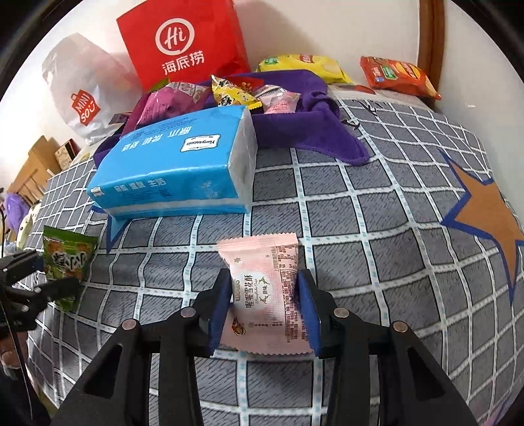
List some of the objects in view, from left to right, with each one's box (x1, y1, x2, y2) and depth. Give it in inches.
1. blue tissue pack: [87, 106, 257, 219]; 4.5 in
2. yellow candy packet: [211, 75, 262, 110]; 8.4 in
3. purple cloth: [252, 91, 369, 166]; 6.6 in
4. yellow snack bag: [256, 54, 352, 84]; 11.5 in

